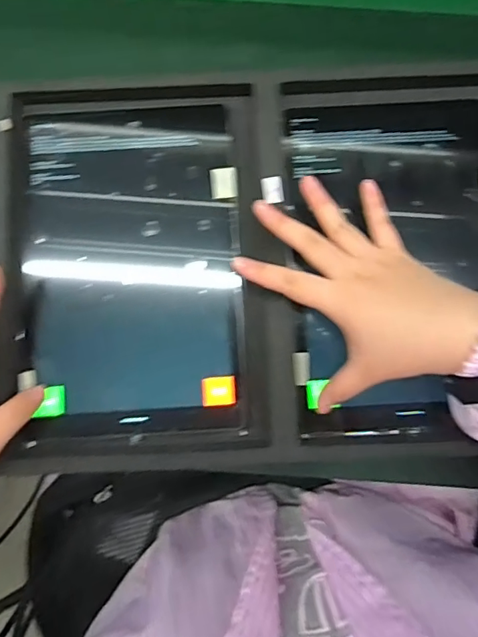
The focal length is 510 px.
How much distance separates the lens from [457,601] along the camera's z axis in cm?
29.6

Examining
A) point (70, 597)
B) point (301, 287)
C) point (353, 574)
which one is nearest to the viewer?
point (353, 574)

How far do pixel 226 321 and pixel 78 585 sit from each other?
0.879 ft

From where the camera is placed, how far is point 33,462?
0.399 m

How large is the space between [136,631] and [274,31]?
52.5 centimetres

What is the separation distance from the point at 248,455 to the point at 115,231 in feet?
0.654

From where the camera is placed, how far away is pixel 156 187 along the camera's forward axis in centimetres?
40.1

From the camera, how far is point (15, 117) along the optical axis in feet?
1.273

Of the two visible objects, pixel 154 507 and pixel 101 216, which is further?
pixel 154 507

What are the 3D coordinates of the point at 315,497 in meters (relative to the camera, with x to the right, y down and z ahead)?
(0.059, 0.134, 0.413)

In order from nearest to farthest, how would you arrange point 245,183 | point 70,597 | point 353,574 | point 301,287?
point 353,574
point 301,287
point 245,183
point 70,597

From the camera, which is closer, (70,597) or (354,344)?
(354,344)

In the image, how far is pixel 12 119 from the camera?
0.384m

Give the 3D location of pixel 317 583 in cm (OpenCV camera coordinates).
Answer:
(4.9, 16.2, 34.3)

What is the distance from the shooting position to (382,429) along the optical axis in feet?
1.319

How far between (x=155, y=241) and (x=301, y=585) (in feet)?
0.843

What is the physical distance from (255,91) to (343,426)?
10.56 inches

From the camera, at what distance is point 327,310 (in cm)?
35.3

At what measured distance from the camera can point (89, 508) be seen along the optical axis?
1.577 ft

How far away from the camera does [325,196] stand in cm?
35.7

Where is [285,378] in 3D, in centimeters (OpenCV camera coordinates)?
(3.4, 4.2, 38.5)

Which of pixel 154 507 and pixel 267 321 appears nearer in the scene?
pixel 267 321

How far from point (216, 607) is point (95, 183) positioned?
30.2 centimetres
